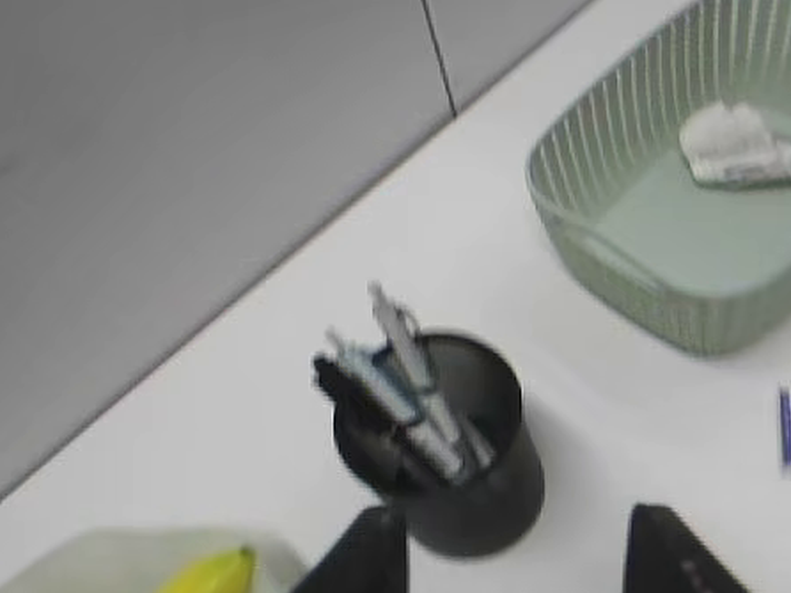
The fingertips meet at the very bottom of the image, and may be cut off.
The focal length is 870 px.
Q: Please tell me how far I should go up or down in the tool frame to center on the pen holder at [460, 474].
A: 0.124m down.
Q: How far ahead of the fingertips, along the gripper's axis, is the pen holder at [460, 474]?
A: About 0.242m.
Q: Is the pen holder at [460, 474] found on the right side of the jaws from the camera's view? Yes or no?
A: No.
